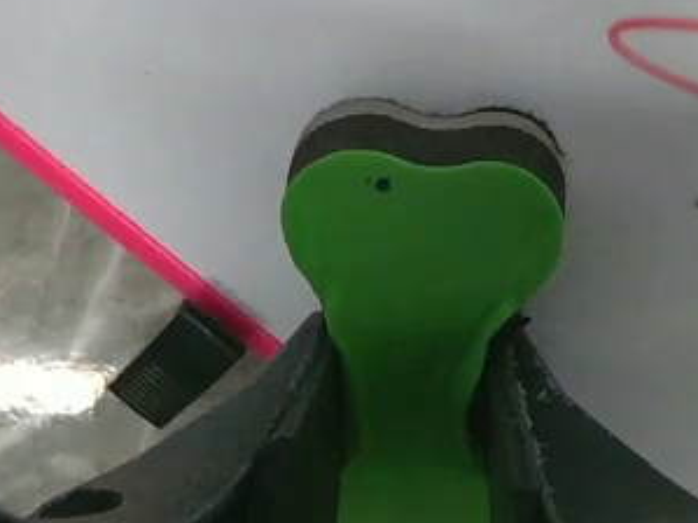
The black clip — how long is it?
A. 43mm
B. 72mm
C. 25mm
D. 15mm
C
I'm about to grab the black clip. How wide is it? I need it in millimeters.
15mm.
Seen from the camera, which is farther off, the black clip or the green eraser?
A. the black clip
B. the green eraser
A
